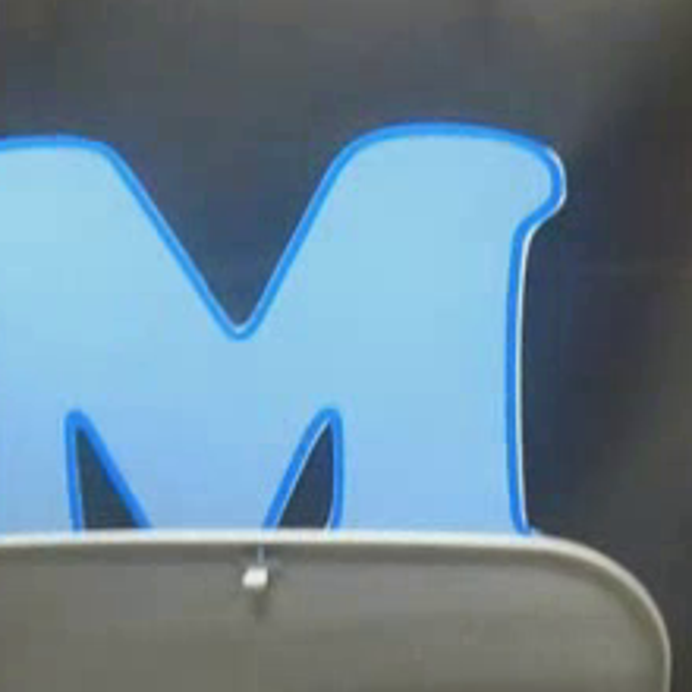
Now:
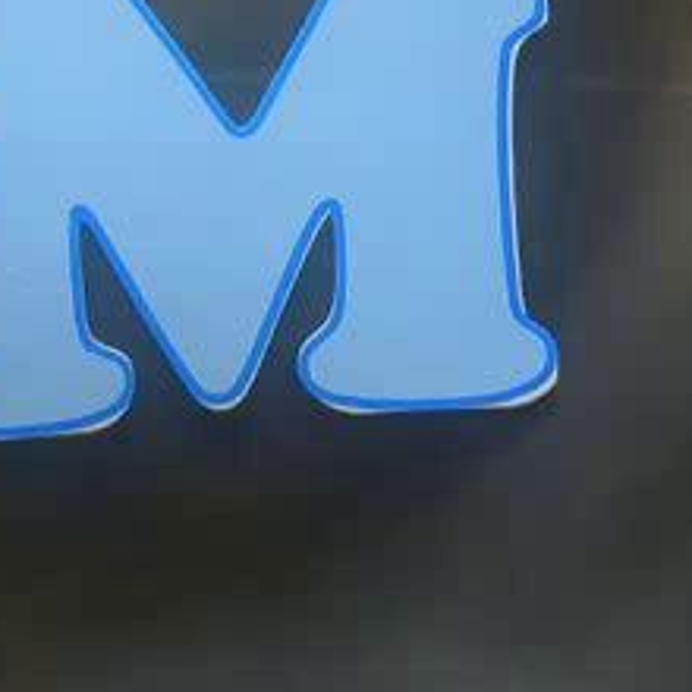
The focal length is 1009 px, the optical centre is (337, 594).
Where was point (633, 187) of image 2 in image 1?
[647, 385]
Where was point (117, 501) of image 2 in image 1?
hidden
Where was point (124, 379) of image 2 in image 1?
hidden
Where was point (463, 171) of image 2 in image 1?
[469, 374]
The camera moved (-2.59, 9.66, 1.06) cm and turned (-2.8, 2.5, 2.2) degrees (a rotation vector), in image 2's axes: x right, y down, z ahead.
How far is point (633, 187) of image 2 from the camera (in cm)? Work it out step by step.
Match in image 1: (647, 385)
Lens distortion: too large to triangulate
Depth by eye: about 49.4 cm
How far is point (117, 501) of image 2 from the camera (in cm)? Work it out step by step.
Match in image 1: hidden, so can't triangulate
Depth by eye: about 52.2 cm
